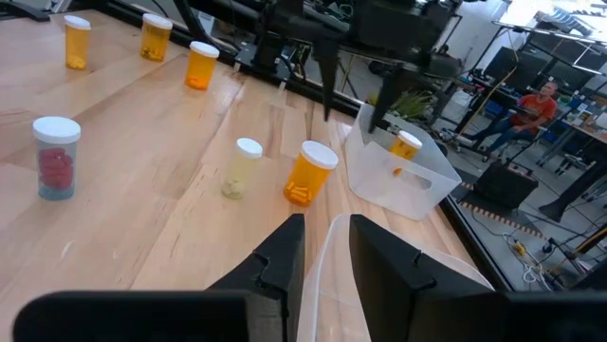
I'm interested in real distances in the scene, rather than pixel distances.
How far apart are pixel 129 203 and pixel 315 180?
188 millimetres

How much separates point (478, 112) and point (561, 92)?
2.652 feet

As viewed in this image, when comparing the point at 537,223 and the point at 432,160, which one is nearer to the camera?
the point at 432,160

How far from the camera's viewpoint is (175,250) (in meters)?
0.251

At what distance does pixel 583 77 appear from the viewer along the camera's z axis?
3.243 metres

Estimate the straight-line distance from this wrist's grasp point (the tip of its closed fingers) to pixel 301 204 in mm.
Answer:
260

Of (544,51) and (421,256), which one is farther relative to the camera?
(544,51)

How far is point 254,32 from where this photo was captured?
678 mm

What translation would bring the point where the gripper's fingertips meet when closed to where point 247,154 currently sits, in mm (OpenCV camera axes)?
(-63, -36, 190)

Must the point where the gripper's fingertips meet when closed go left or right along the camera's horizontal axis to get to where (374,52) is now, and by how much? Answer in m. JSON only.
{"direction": "right", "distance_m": 0.066}

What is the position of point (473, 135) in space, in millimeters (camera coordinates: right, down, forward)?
(2205, -479, 3904)

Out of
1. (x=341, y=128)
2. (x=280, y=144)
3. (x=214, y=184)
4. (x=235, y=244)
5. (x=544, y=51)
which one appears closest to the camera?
(x=235, y=244)

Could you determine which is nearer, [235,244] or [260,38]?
[235,244]

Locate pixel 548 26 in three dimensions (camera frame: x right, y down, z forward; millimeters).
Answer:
(2667, -1578, 3278)

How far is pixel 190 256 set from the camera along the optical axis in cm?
25.1

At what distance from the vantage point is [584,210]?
3.528 meters

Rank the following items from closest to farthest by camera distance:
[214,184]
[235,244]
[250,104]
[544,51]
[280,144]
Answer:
1. [235,244]
2. [214,184]
3. [280,144]
4. [250,104]
5. [544,51]

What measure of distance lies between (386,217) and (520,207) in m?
4.093

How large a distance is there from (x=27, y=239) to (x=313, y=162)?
0.798 ft

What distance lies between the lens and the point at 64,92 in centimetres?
36.0

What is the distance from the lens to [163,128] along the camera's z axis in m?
0.383

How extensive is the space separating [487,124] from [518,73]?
25.64 inches

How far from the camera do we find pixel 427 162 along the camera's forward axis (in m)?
0.503

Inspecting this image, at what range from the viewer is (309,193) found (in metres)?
0.361

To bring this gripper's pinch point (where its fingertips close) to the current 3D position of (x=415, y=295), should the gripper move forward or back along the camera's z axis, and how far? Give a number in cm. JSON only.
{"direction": "back", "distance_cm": 5.2}

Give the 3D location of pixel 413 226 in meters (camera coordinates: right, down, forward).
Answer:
(0.163, 0.078, 0.444)

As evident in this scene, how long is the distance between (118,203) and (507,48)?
173.57 inches
